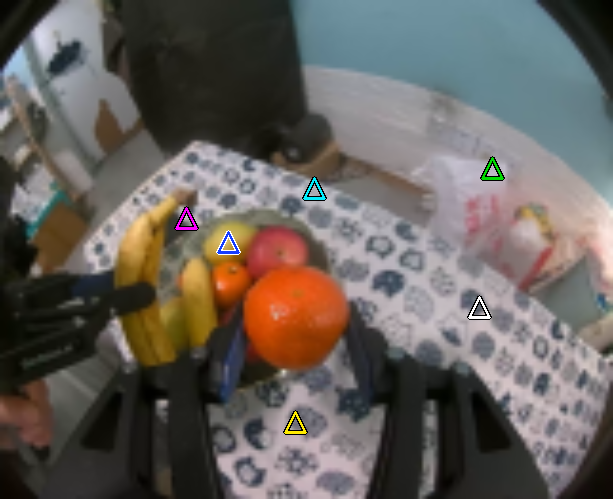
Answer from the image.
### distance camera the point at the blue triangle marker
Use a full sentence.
From where the picture was taken, the point at the blue triangle marker is about 0.292 m away.

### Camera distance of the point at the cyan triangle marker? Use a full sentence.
The estimated depth of the point at the cyan triangle marker from the camera is 0.365 m.

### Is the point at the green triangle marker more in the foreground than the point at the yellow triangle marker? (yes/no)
No

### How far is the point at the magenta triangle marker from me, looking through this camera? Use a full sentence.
From where the picture was taken, the point at the magenta triangle marker is about 0.417 m away.

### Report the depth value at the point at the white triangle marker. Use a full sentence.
The range from the camera to the point at the white triangle marker is 0.229 m.

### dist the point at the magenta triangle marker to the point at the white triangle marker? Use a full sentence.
Measured in 3D, the distance from the point at the magenta triangle marker to the point at the white triangle marker is 0.501 m.

